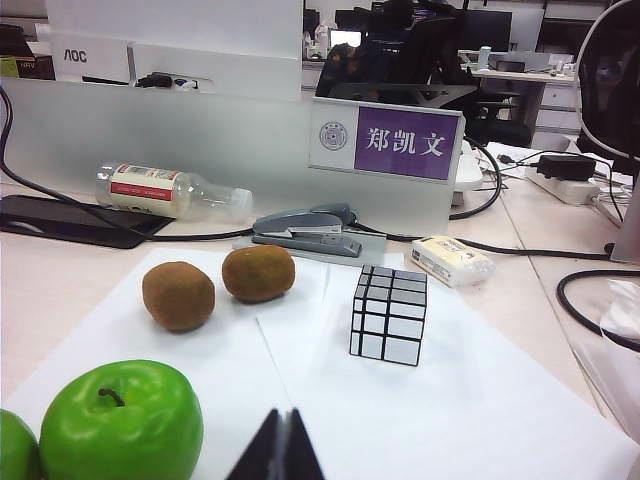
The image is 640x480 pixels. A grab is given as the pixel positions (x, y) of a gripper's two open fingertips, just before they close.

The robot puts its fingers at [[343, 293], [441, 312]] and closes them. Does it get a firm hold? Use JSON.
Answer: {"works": true}

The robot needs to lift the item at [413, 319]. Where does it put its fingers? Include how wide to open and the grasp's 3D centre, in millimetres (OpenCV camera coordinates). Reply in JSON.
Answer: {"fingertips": [[343, 307], [435, 322]], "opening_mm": 79, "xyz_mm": [54, 66, 392]}

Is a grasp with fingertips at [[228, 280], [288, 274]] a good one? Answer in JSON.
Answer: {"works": false, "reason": "too_narrow"}

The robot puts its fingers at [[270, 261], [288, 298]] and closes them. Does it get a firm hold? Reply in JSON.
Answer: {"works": true}

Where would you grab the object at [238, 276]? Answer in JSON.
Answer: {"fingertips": [[217, 287], [300, 275]]}

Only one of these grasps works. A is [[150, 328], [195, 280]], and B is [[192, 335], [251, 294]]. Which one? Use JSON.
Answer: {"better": "A", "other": "misses"}

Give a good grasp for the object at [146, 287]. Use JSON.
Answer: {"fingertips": [[134, 300], [221, 308]]}

